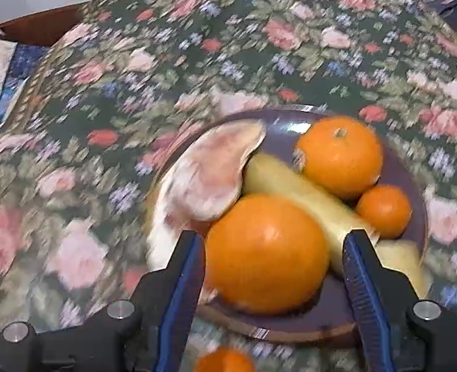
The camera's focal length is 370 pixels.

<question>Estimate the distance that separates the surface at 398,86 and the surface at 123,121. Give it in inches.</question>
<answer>As the crow flies, the surface at 398,86 to the surface at 123,121 is 11.4 inches.</answer>
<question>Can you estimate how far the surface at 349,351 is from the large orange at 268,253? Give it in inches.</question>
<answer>The real-world distance between the large orange at 268,253 and the surface at 349,351 is approximately 3.5 inches.</answer>
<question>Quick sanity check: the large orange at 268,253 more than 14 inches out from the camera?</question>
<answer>No</answer>
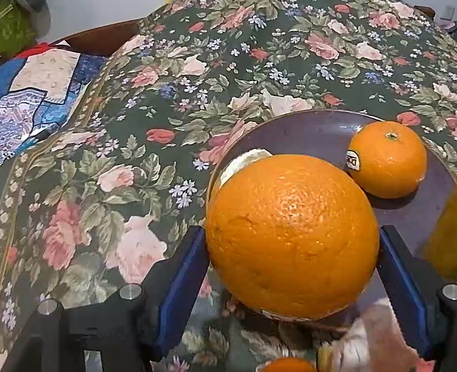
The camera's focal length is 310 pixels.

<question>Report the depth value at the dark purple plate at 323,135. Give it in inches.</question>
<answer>The dark purple plate at 323,135 sits 10.1 inches from the camera.</answer>
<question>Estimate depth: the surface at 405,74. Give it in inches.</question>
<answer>By my estimate, the surface at 405,74 is 13.1 inches from the camera.</answer>
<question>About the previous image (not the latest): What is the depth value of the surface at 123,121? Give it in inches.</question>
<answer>The surface at 123,121 is at a depth of 13.6 inches.</answer>
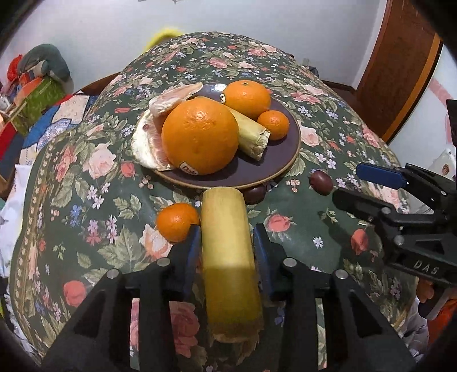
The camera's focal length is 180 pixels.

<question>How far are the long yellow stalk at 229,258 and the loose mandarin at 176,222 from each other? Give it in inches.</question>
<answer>As the crow flies, the long yellow stalk at 229,258 to the loose mandarin at 176,222 is 1.9 inches.</answer>
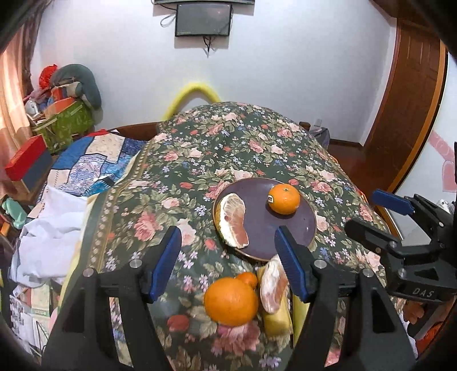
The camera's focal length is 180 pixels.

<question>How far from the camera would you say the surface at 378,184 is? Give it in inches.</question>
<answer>The estimated depth of the surface at 378,184 from the camera is 56.3 inches.</answer>
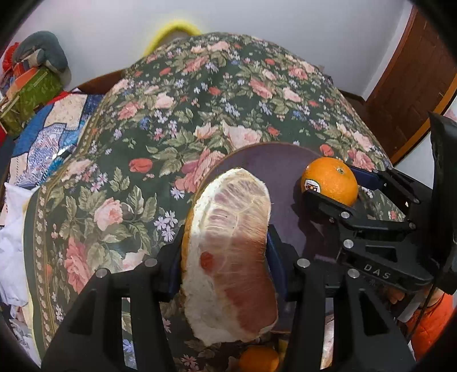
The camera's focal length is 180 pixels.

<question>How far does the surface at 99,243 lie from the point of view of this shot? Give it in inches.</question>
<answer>In camera coordinates, the surface at 99,243 has a depth of 4.6 inches.</answer>
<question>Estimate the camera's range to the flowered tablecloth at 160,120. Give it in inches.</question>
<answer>The range from the camera to the flowered tablecloth at 160,120 is 9.4 inches.</answer>
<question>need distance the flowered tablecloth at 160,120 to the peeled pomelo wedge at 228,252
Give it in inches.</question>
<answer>The peeled pomelo wedge at 228,252 lies at a distance from the flowered tablecloth at 160,120 of about 8.8 inches.</answer>
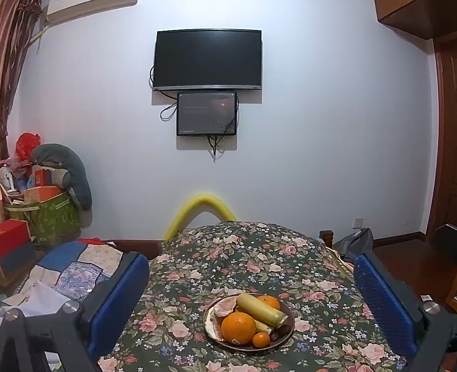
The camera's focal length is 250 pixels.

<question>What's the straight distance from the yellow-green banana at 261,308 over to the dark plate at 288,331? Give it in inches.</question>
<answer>The distance separating the yellow-green banana at 261,308 and the dark plate at 288,331 is roughly 3.1 inches.</answer>
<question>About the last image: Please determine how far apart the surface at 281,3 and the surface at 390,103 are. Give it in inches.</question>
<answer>The segment joining the surface at 281,3 and the surface at 390,103 has a length of 47.7 inches.</answer>
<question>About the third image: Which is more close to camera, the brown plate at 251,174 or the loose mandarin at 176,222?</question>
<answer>In the depth comparison of the brown plate at 251,174 and the loose mandarin at 176,222, the closer one is the loose mandarin.</answer>
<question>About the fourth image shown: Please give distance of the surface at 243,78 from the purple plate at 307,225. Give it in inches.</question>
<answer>A straight line from the surface at 243,78 to the purple plate at 307,225 would be 53.5 inches long.</answer>
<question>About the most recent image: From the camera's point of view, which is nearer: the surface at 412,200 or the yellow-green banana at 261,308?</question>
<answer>Of the surface at 412,200 and the yellow-green banana at 261,308, the shallower in depth is the yellow-green banana at 261,308.</answer>
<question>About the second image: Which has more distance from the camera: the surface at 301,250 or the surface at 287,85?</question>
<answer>Of the surface at 287,85 and the surface at 301,250, the one farther from the camera is the surface at 287,85.</answer>
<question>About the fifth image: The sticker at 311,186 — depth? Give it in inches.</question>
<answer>The depth of the sticker at 311,186 is 5.8 inches.</answer>
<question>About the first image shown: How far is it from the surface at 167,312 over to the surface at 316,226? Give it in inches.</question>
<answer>The direct distance between the surface at 167,312 and the surface at 316,226 works out to 4.6 inches.</answer>
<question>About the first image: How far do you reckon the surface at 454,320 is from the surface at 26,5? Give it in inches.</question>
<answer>The surface at 454,320 and the surface at 26,5 sit about 67.5 inches from each other.</answer>
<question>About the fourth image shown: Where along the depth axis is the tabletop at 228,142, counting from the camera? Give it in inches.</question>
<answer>The depth of the tabletop at 228,142 is 20.2 inches.</answer>
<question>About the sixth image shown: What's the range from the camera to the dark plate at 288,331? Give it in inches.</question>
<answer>The depth of the dark plate at 288,331 is 17.2 inches.</answer>
